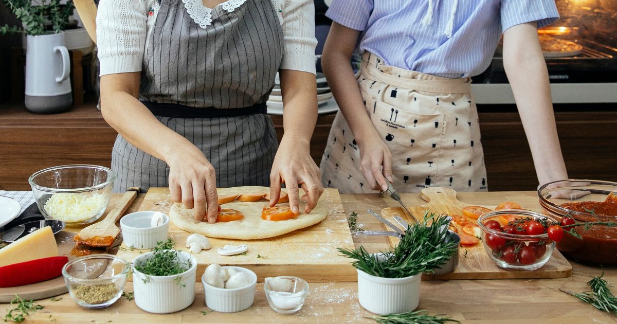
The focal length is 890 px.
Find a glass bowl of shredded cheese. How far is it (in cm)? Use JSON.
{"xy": [73, 192], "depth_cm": 166.8}
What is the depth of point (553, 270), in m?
1.524
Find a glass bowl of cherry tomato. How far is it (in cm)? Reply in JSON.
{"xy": [519, 237], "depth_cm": 149.1}
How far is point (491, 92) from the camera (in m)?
2.621
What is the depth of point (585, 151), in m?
2.674
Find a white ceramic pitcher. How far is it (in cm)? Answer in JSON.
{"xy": [47, 74], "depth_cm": 249.4}
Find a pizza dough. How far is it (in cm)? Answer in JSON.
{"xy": [249, 219], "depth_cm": 165.1}
